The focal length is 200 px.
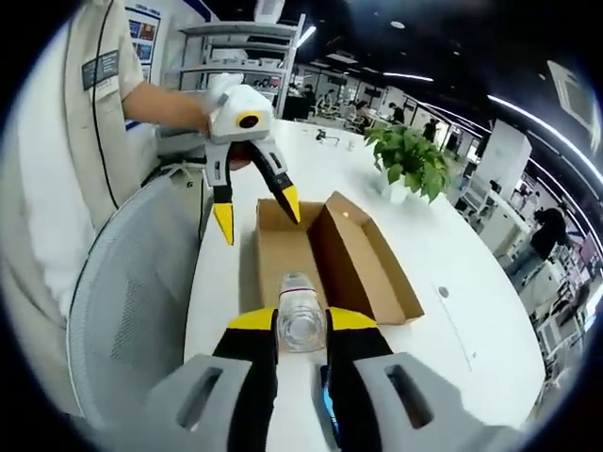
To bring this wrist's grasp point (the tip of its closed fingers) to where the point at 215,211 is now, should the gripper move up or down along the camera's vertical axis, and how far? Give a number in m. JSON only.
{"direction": "up", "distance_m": 0.068}

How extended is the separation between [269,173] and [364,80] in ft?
22.255

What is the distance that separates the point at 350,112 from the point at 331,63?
5.965 ft

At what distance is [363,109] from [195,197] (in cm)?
541.3

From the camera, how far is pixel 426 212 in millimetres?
757

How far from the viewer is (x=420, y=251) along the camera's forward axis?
0.530 metres

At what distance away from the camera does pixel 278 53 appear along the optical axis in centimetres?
256.7

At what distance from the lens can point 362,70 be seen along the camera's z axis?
4705mm

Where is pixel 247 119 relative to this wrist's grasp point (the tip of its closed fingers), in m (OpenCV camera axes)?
(-0.072, -0.170, 0.065)

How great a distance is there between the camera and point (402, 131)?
1.930ft

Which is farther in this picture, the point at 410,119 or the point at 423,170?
the point at 410,119

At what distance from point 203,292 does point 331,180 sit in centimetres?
61.7

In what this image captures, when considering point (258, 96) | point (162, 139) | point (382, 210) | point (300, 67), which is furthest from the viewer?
point (300, 67)

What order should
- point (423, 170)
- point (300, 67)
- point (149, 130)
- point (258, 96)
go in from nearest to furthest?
1. point (258, 96)
2. point (423, 170)
3. point (149, 130)
4. point (300, 67)

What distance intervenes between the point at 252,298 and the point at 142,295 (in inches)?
7.82

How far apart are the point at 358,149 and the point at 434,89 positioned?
17.984ft

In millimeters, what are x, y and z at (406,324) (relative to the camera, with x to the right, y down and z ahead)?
(217, 213, 333)

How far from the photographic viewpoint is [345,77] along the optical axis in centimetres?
498.8

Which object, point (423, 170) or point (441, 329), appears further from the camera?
point (423, 170)

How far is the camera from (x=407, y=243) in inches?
21.66

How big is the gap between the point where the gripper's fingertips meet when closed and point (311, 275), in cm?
27.3

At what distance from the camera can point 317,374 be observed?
243 mm

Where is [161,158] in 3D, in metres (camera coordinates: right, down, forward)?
(-1.724, -0.784, 1.892)

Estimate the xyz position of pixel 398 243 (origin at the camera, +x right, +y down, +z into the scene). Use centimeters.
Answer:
(28.5, 6.2, 54.2)

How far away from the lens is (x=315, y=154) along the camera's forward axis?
96.9 cm

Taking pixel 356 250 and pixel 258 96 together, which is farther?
pixel 356 250

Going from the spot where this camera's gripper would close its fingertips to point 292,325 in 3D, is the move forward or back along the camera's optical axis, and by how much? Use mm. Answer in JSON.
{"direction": "back", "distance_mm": 31}
